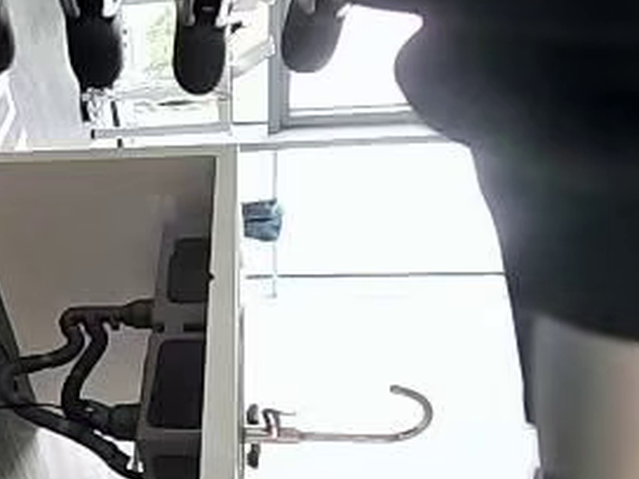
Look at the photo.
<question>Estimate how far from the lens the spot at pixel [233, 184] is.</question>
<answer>Approximately 162.7 centimeters.</answer>
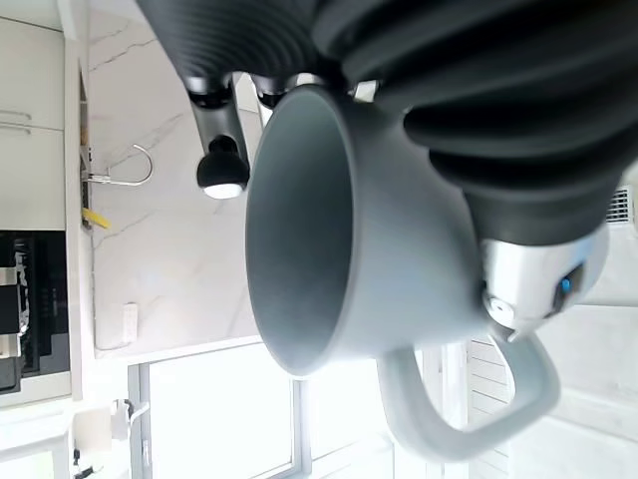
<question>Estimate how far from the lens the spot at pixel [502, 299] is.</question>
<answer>Approximately 7.9 centimeters.</answer>
